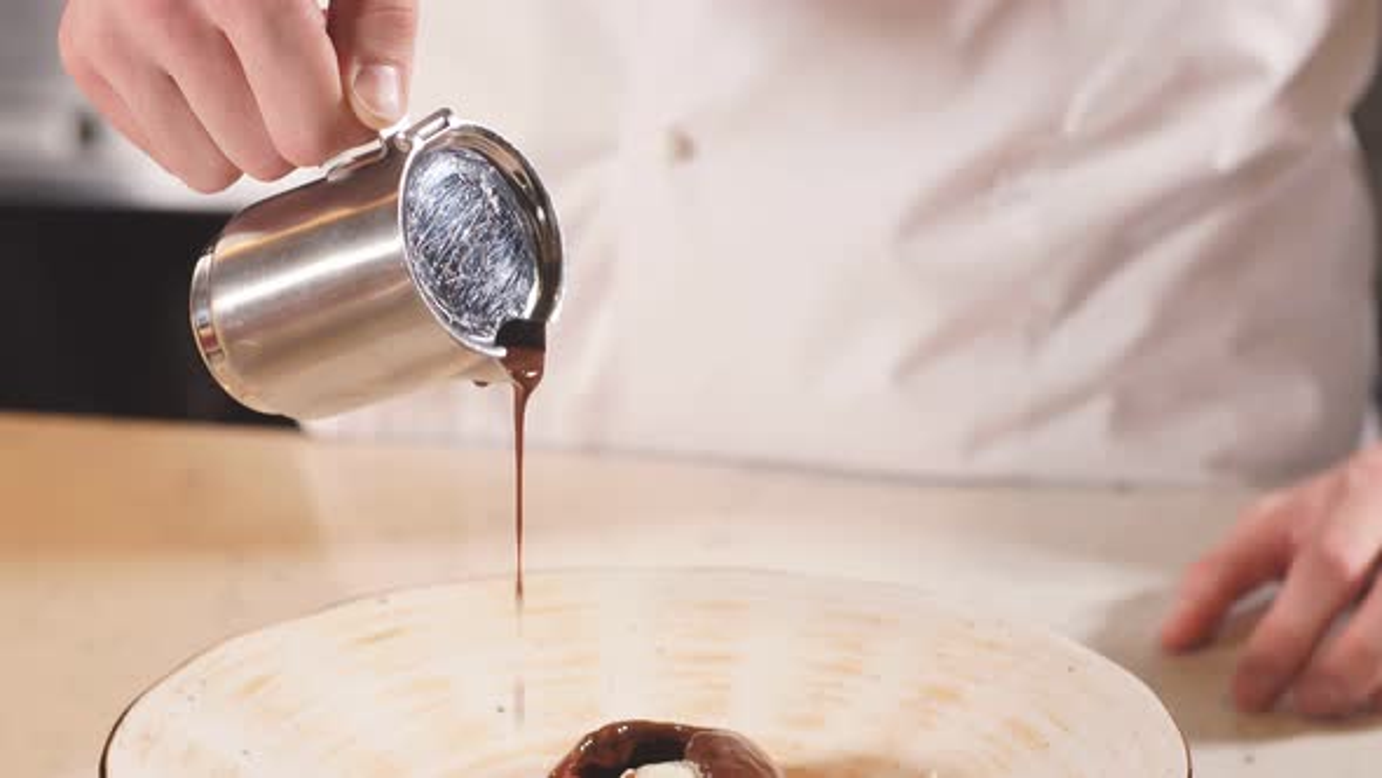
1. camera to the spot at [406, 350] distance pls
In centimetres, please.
about 64.6 centimetres
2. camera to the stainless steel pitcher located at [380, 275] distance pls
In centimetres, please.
about 63.8 centimetres
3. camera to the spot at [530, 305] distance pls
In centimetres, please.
about 68.3 centimetres
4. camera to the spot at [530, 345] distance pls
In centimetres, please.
about 66.2 centimetres
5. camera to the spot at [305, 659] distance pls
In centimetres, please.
about 67.3 centimetres
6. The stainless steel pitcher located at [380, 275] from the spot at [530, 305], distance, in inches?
about 2.3 inches
